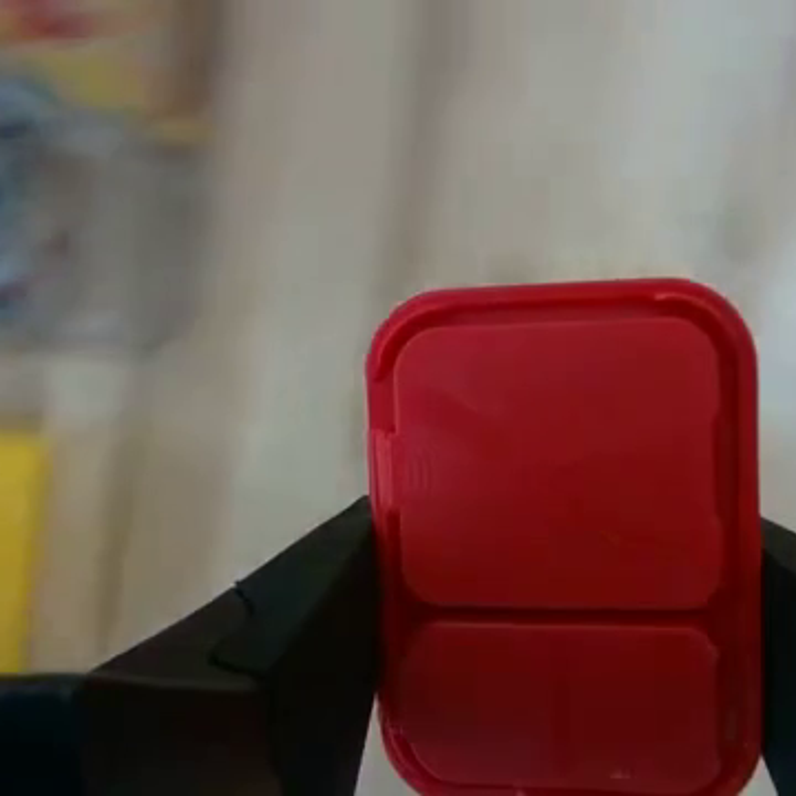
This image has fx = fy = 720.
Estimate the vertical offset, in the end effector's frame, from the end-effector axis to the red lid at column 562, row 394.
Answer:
Up 2.8 cm.
